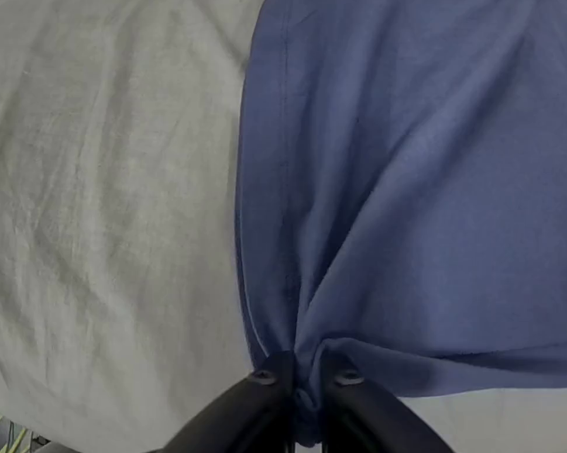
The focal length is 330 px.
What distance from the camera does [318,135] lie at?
0.487 feet

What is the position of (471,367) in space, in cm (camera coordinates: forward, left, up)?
(12.0, -8.0, -6.3)

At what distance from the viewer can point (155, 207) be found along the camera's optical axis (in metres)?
0.139

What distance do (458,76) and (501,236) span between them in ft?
0.311

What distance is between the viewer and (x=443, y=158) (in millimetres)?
147

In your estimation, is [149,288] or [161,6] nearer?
[149,288]

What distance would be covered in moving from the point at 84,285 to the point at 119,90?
107 mm

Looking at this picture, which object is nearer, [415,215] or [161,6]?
[415,215]

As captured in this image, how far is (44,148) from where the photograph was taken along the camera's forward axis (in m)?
0.151

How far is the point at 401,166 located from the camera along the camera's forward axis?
5.63 inches

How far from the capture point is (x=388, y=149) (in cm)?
14.9

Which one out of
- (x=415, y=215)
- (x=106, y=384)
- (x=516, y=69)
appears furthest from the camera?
(x=516, y=69)

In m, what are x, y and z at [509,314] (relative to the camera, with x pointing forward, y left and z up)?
(0.129, -0.105, -0.043)

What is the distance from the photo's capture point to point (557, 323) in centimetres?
12.5

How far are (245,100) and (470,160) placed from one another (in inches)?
4.66

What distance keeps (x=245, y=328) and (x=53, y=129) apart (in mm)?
152

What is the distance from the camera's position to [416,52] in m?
0.168

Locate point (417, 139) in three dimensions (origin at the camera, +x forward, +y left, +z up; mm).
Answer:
(146, -64, 42)

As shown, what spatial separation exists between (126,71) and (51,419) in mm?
187

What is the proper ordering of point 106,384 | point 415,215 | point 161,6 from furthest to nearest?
point 161,6, point 415,215, point 106,384

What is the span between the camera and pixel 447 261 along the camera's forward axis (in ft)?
0.453

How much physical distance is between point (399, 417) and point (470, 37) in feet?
0.725

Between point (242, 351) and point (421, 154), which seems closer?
point (242, 351)
